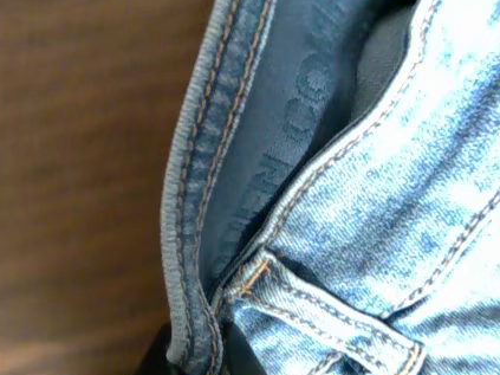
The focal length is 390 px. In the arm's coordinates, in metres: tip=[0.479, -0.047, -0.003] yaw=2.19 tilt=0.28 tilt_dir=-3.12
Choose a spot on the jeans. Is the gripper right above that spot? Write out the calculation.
Jeans: at (370, 195)
Where the gripper would land: (197, 344)
Error right in the image ≈ 0.040 m
Error up in the image ≈ 0.038 m
Image right, in the arm's axes = (cos(yaw), sin(yaw)) = (cos(2.19), sin(2.19)) = (-0.580, 0.814)
Image up, in the arm's axes = (-sin(yaw), cos(yaw)) = (-0.814, -0.580)
Move = error right * image right + error up * image up = 0.040 * (-0.580, 0.814) + 0.038 * (-0.814, -0.580) = (-0.054, 0.011) m
Goal = tip + move = (0.479, -0.047) + (-0.054, 0.011) = (0.425, -0.036) m
Length of the move = sqrt((-0.054)^2 + 0.011^2) = 0.055 m
Lined up (within 0.02 m)? 0.055 >= 0.02, so no
